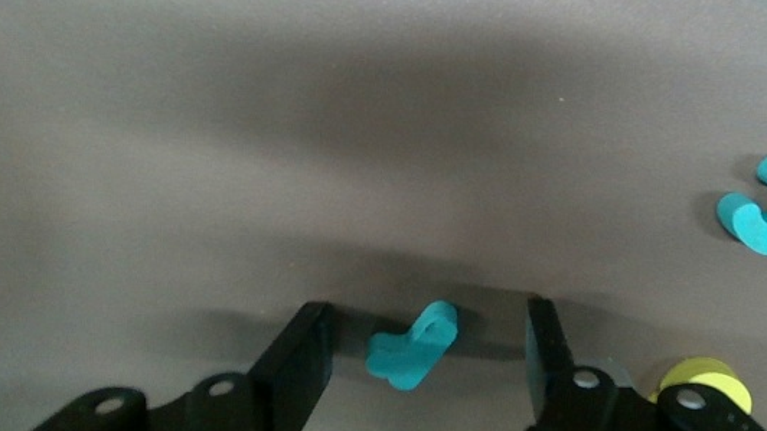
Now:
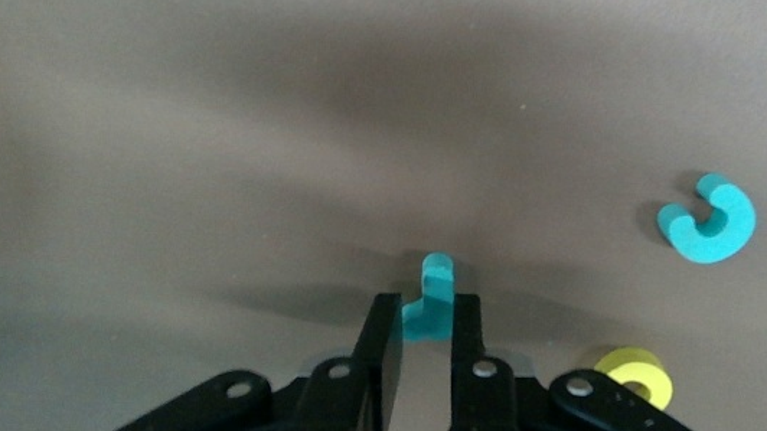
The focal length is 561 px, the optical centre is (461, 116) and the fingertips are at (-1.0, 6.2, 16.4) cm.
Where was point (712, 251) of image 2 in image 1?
out of view
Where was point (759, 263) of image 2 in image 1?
out of view
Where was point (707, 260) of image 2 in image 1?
out of view
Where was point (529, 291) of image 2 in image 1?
[581, 303]
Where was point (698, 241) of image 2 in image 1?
[766, 231]
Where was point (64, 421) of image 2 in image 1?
out of view
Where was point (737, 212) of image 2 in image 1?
out of view
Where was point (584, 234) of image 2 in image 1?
[637, 234]
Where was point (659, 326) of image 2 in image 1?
[729, 331]
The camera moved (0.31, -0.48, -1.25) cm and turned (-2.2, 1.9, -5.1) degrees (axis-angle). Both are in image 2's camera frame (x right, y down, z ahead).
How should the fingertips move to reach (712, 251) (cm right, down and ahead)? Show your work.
In image 1: out of view, so can't triangulate
Estimated depth ~ 15.8 cm
Right of the camera ~ 7.2 cm
Down from the camera ~ 3.9 cm
From the fingertips = (right, down, depth) - fingertips = (7.2, 3.9, 15.8) - (-1.0, 6.2, 16.4) = (8.2, -2.3, -0.6) cm
Between the fingers? no
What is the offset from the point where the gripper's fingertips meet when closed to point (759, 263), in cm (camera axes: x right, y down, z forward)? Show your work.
In image 1: out of view, so can't triangulate
Estimated depth ~ 16.8 cm
Right of the camera = (x - centre x) * depth / focal length = (759 - 461) * 16.8 / 561 = 8.9 cm
Down from the camera = (y - centre y) * depth / focal length = (263 - 116) * 16.8 / 561 = 4.4 cm
From the fingertips = (right, down, depth) - fingertips = (8.9, 4.4, 16.8) - (-1.0, 6.2, 16.4) = (9.9, -1.8, 0.4) cm
Between the fingers? no
